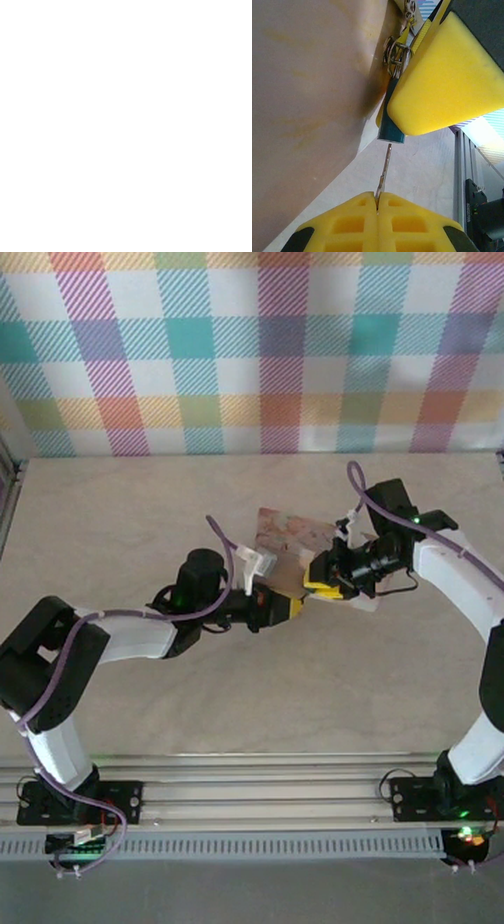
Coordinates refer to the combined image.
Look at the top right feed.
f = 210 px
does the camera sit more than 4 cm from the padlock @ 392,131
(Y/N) Y
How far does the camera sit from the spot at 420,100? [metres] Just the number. 0.070
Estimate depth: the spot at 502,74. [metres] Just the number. 0.063
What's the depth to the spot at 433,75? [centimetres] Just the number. 6.6
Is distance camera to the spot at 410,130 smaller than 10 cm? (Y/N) Y
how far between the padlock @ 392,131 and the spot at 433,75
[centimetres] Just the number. 2.6
